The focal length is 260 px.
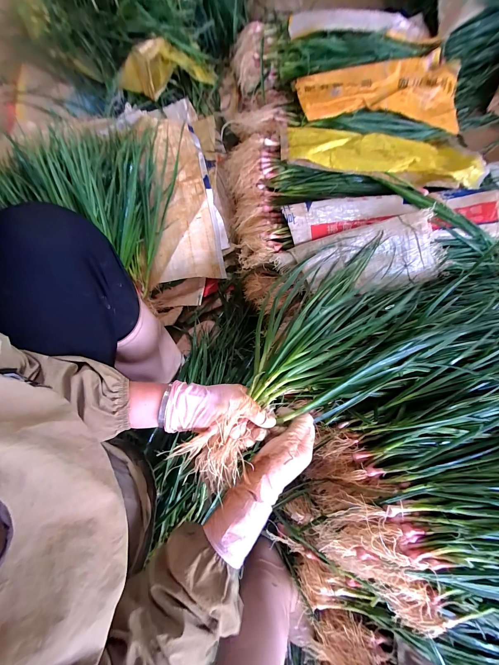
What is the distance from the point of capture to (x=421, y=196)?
0.609 meters

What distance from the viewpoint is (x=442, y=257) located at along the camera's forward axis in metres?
0.585

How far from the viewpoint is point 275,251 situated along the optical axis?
0.602 metres

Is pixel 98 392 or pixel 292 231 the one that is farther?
pixel 292 231

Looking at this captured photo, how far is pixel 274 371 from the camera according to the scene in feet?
1.319

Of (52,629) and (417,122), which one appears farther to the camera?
(417,122)

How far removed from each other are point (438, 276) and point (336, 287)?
0.252m

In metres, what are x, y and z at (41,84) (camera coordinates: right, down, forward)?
(-0.788, -0.939, 0.966)

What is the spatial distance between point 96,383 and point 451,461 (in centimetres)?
58.6

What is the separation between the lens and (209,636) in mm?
260

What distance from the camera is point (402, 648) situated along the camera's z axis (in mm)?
494

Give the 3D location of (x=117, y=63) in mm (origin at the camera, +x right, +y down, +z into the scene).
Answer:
(-482, -981, 933)

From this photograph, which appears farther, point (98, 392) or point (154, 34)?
point (154, 34)

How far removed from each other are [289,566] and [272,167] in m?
0.992

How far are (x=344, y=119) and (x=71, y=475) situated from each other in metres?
1.011

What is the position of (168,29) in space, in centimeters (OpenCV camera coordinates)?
(-28.7, -107.2, 90.4)

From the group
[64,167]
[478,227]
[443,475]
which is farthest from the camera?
[64,167]

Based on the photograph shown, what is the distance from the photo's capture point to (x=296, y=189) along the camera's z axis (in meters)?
0.703

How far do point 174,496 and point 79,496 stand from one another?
14.23 inches

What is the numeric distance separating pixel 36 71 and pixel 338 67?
3.746ft

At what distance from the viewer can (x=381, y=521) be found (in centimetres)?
42.0

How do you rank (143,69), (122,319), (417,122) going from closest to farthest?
(122,319)
(417,122)
(143,69)

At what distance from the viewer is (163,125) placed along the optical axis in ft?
2.730
